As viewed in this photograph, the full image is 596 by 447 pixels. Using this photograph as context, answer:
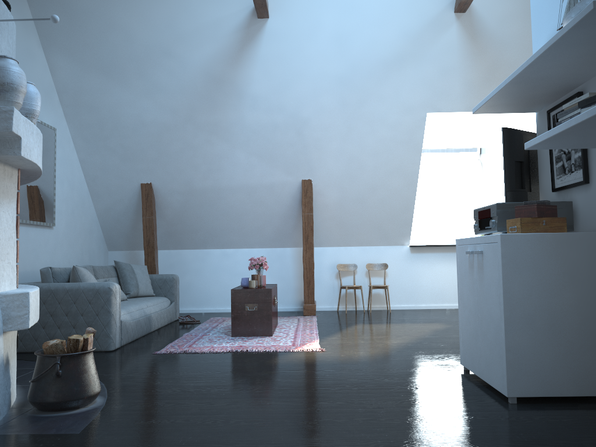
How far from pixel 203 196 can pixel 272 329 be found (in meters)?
2.65

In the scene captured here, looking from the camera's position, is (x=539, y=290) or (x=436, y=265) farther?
(x=436, y=265)

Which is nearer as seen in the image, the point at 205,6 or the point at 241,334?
the point at 241,334

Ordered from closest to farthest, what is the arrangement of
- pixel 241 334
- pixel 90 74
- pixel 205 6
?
1. pixel 241 334
2. pixel 205 6
3. pixel 90 74

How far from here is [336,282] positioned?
7.76m

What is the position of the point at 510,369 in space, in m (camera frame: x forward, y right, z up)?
(2.80, 1.15, -0.79)

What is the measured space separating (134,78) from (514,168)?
4539mm

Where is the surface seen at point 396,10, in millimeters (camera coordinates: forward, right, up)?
(5738, 1090, 2365)

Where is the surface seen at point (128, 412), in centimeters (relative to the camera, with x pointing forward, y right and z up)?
(277, -91, -101)

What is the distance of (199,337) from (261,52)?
10.8ft

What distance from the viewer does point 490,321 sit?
3.03m

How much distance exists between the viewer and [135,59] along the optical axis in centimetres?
608

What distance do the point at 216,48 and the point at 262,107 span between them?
2.94 feet

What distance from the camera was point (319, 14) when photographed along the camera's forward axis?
5769 millimetres

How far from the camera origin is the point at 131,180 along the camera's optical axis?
7092 millimetres

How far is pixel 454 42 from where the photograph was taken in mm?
5943

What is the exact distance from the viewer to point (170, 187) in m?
7.16

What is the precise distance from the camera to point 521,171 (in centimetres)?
376

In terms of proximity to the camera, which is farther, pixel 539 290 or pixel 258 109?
pixel 258 109

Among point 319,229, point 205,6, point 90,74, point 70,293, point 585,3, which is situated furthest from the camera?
point 319,229

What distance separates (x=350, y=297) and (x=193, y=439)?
5.56m

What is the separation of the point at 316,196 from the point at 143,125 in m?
2.48

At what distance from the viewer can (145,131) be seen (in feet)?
21.8
